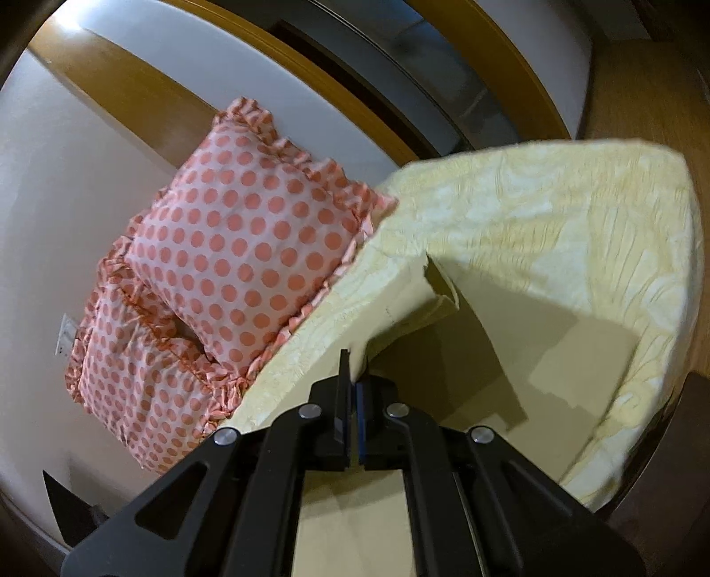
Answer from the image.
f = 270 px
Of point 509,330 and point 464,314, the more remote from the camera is point 464,314.
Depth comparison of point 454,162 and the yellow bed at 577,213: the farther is point 454,162.
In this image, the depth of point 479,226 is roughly 21.7 cm.
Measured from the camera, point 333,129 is 56.9 cm away.
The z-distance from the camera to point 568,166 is 15.9 cm.
